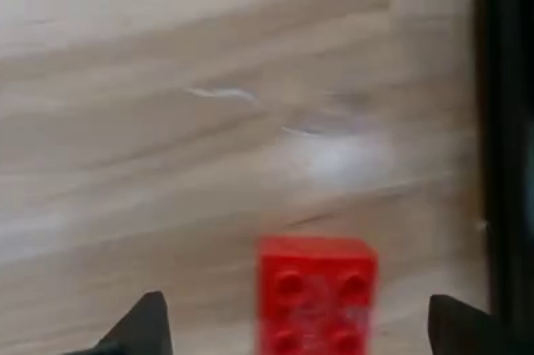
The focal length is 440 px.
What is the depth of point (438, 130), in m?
0.14
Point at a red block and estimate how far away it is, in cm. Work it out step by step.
Position in the image: (317, 298)
Opposite edges: (256, 299), (373, 299)
Apparent span = 373 - 256 = 117 px
Physical span ≈ 3.1 cm
Distance = focal length · physical span / apparent span = 440 · 3.1 / 117 = 11.7 cm
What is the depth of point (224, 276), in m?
0.13
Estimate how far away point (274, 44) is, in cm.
11.9
